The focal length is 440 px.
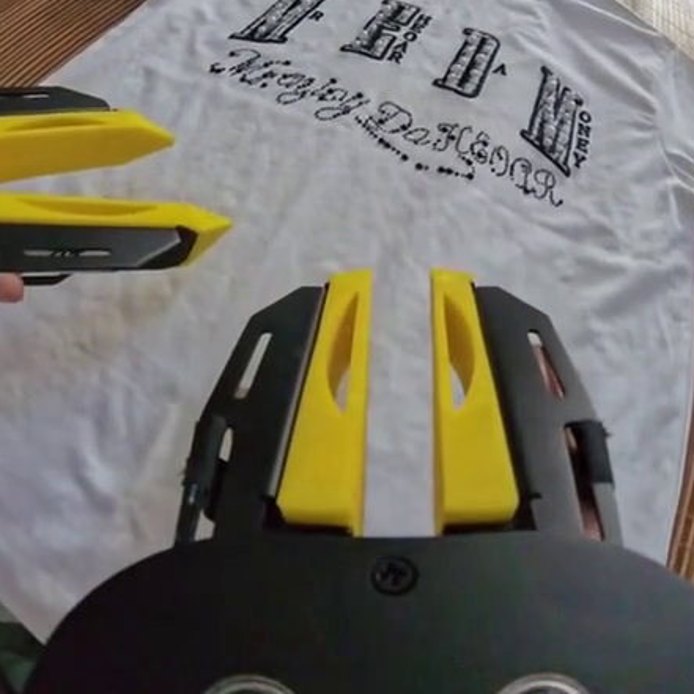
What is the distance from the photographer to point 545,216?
0.397 metres

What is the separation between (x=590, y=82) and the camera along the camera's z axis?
0.455 metres

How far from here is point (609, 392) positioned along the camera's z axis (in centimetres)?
34.3

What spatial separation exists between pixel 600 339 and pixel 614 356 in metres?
0.021

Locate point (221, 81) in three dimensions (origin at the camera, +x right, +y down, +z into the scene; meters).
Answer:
(-0.148, -0.281, 0.418)

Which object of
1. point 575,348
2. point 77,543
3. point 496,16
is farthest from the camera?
point 496,16

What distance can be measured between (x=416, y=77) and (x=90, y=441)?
1.568ft

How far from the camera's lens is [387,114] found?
1.355ft

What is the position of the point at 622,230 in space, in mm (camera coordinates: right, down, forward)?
(285, -107, 389)

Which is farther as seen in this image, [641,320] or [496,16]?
[496,16]

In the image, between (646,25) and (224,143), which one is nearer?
(224,143)

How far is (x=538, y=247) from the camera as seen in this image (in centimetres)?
38.4

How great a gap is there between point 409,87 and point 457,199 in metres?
0.156

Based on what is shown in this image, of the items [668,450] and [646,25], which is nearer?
[668,450]

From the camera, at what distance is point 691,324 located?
361mm

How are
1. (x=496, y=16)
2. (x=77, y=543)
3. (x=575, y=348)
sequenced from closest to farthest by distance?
(x=77, y=543) → (x=575, y=348) → (x=496, y=16)

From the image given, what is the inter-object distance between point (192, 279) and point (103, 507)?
191 millimetres

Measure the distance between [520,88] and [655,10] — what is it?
492 millimetres

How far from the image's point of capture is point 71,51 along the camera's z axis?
0.424 metres

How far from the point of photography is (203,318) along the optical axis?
34.4 centimetres

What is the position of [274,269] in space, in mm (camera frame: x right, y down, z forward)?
(-60, -61, 358)

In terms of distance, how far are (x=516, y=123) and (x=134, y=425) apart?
0.475m

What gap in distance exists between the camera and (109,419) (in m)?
0.319
